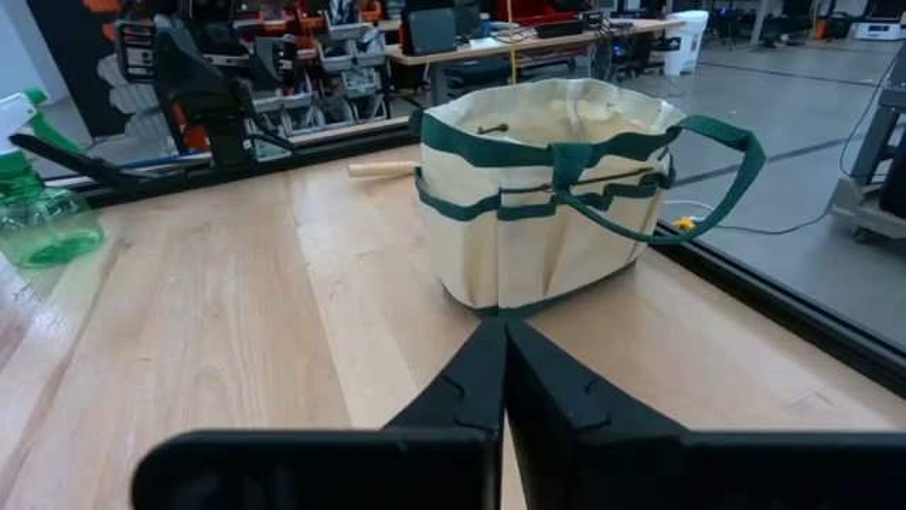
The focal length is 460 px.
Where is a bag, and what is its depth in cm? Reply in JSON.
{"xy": [548, 162], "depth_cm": 26.6}
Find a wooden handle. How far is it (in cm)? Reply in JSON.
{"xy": [398, 167], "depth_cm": 62.9}
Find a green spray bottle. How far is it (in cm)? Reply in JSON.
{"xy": [51, 231], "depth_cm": 48.1}
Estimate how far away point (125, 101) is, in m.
2.385
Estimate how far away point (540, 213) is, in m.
0.289
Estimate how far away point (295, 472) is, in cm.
3.5
